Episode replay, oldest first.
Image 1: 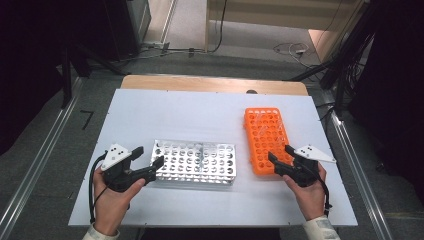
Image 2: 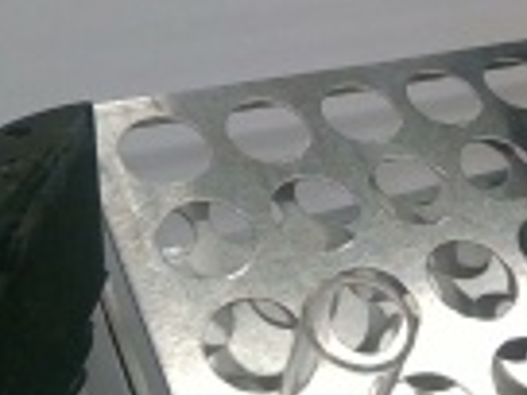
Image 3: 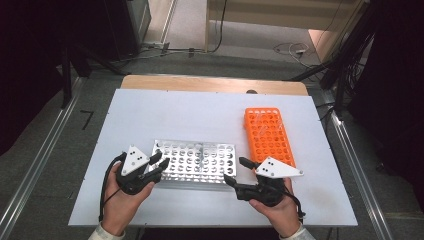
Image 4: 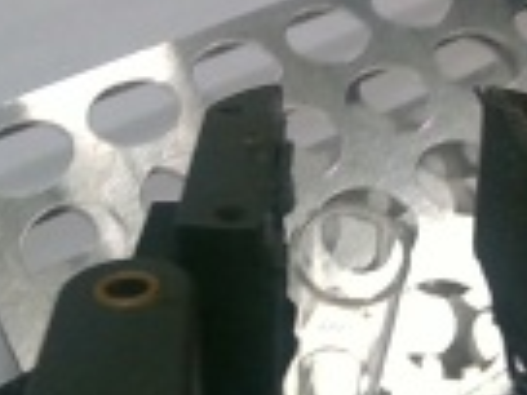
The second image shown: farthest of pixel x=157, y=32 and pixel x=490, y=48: Pixel x=157, y=32
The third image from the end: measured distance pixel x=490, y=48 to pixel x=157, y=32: 0.137 metres
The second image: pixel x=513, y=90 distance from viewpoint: 0.206 metres
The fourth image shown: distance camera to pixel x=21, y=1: 0.302 metres
